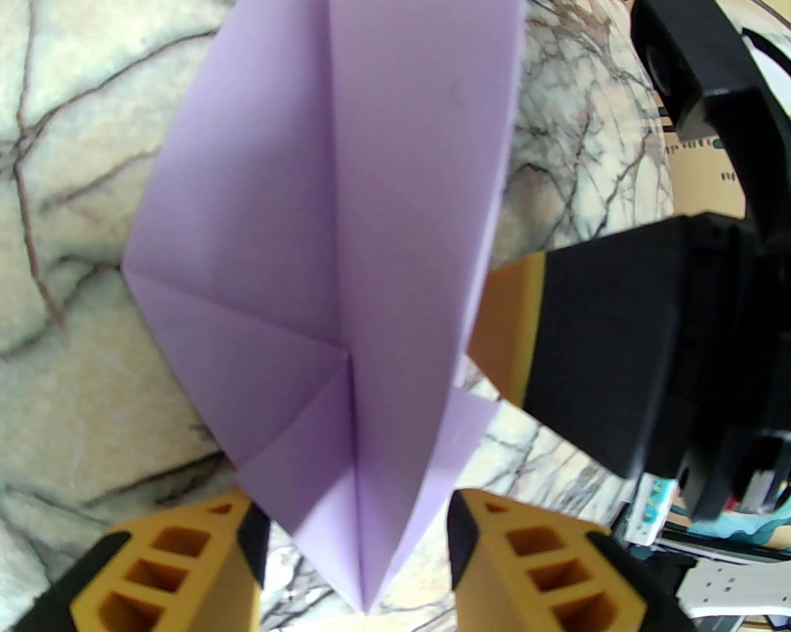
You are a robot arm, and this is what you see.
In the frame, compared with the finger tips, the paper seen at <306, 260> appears higher.
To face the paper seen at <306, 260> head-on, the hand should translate 0.6 cm left and 4.8 cm up.
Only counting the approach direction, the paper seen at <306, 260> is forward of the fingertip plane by 2.8 cm.
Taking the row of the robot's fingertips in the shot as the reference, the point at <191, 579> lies below it.
